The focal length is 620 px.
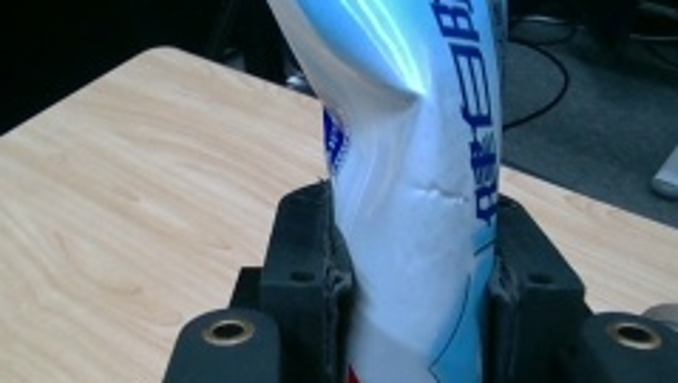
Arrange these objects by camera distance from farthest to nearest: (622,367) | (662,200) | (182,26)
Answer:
(182,26), (662,200), (622,367)

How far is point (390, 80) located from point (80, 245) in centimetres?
41.9

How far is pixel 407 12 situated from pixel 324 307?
0.037 metres

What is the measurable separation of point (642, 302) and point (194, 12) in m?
1.273

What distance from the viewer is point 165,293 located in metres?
0.403

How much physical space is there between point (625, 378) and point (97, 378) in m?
0.354

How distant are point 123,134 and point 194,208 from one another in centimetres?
12.8

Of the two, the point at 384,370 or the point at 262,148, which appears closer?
the point at 384,370

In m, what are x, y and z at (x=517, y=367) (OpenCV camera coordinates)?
(0.023, 0.022, 0.077)

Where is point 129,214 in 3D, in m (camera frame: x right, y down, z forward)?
(-0.157, 0.017, 0.465)

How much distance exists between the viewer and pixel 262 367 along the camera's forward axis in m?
0.066

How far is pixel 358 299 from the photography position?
3.16 inches

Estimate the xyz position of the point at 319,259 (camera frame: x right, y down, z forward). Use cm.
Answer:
(-0.3, 0.9, 8.1)

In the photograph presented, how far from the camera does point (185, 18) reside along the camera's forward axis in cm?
140.8

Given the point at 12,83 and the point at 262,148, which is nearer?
the point at 262,148

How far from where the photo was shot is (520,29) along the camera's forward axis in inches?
72.26

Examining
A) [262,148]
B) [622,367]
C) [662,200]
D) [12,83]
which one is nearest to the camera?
[622,367]

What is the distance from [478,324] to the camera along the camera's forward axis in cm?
8.0

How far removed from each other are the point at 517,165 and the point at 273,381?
1.399 metres

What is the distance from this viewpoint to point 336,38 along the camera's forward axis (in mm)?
76

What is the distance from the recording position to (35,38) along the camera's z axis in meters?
1.092

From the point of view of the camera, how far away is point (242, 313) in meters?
0.075

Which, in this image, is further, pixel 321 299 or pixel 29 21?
pixel 29 21
